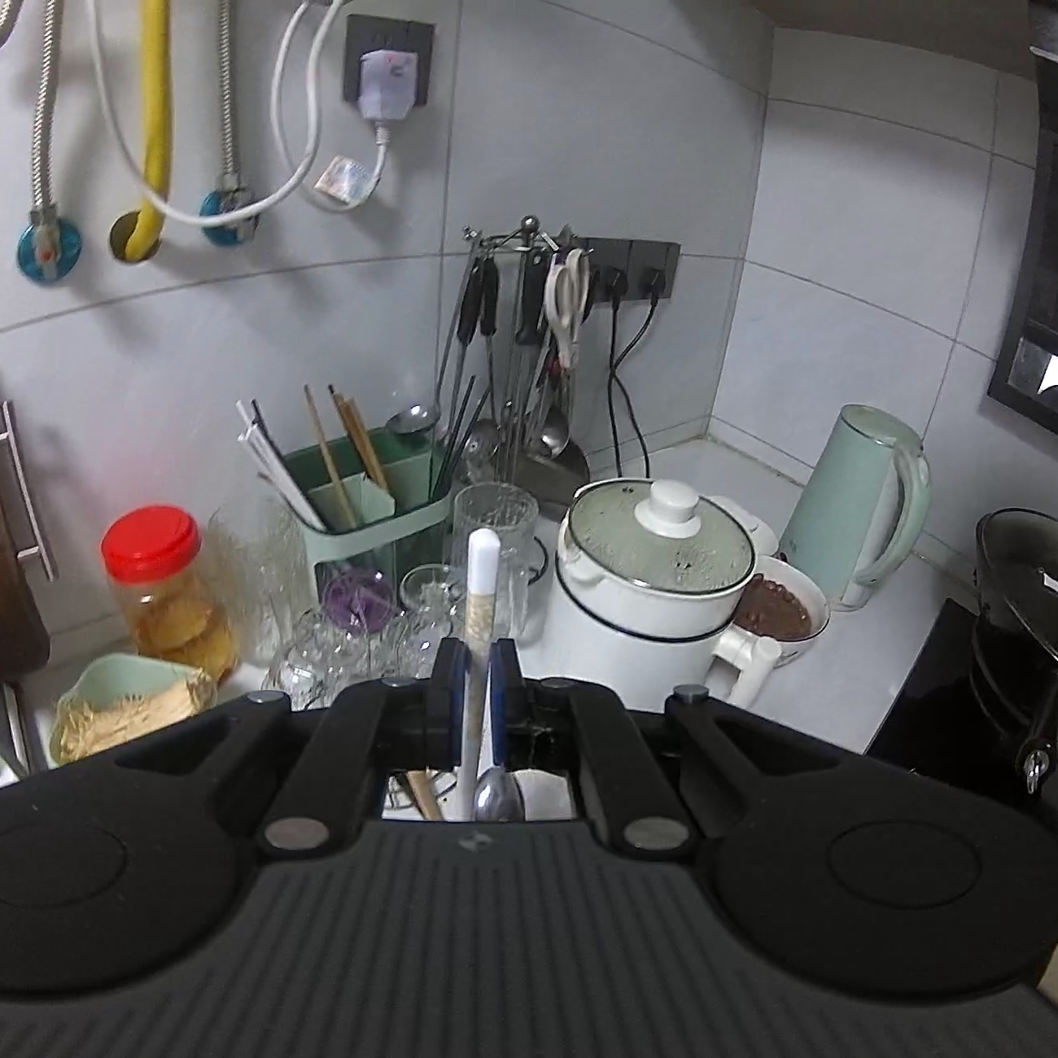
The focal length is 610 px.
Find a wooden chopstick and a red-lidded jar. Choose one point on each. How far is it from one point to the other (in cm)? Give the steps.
Wooden chopstick: pixel (350, 516), depth ≈ 56.9 cm
Red-lidded jar: pixel (174, 615), depth ≈ 47.4 cm
Gap across the image ≈ 16.4 cm
Depth gap = 56.9 - 47.4 = 9.5 cm
Total distance = √(gap across the image² + depth gap²) = √(16.4² + 9.5²) = 19.0 cm
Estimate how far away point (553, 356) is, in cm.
59.8
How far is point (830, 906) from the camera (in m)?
0.04
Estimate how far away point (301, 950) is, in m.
0.04
